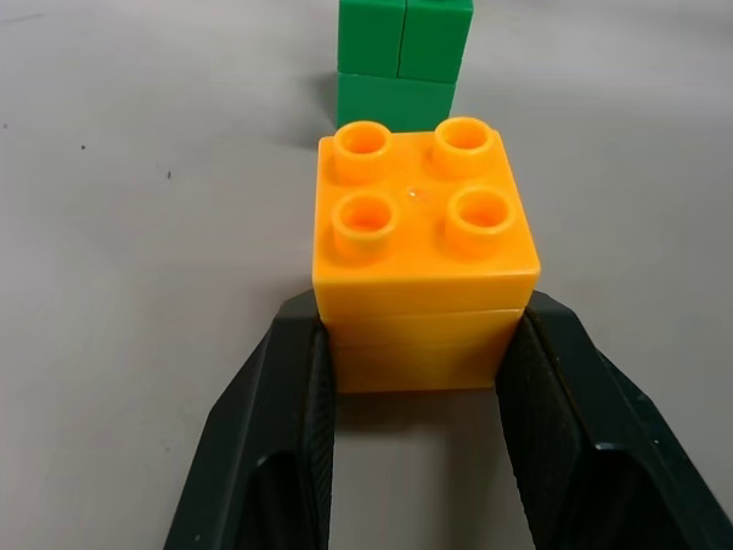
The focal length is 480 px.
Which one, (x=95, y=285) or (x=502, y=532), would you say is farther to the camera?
(x=95, y=285)

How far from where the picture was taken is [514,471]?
8.2 centimetres

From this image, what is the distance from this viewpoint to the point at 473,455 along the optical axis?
0.08 m

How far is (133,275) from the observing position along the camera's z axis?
104 millimetres

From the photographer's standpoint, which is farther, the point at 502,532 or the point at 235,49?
the point at 235,49

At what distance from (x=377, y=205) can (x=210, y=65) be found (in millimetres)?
105

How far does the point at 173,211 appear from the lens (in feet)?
0.38

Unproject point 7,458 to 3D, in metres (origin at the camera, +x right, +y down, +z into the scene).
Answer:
(-0.062, 0.032, 0.082)

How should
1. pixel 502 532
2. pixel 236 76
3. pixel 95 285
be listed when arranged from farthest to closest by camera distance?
pixel 236 76, pixel 95 285, pixel 502 532

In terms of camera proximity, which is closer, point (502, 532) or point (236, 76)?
point (502, 532)

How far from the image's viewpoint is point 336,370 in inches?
3.57

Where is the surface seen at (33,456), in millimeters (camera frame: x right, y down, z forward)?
(-57, 31, 82)

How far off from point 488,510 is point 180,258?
0.263 ft

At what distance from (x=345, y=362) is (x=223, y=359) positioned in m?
0.02

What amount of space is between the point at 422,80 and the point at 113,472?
0.11 meters

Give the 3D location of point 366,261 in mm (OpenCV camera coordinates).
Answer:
(0, -2, 71)

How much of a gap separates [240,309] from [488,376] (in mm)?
51

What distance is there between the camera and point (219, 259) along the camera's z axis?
0.11 m

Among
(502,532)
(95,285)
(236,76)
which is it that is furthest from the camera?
(236,76)

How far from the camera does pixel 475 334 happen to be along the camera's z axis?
8.0 cm

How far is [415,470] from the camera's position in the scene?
81 millimetres

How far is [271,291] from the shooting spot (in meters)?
0.10
